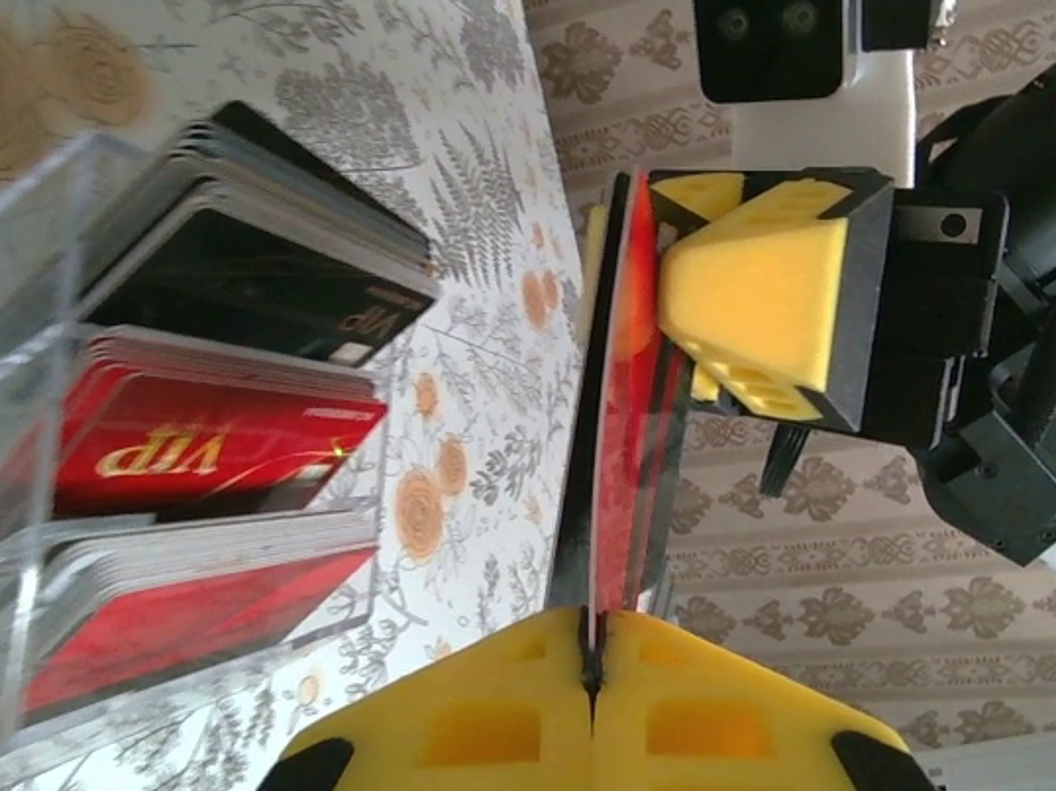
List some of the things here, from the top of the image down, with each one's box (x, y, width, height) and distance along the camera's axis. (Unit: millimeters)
black plastic card: [210, 102, 216, 141], 143 mm
black plastic card: [86, 208, 346, 159], 148 mm

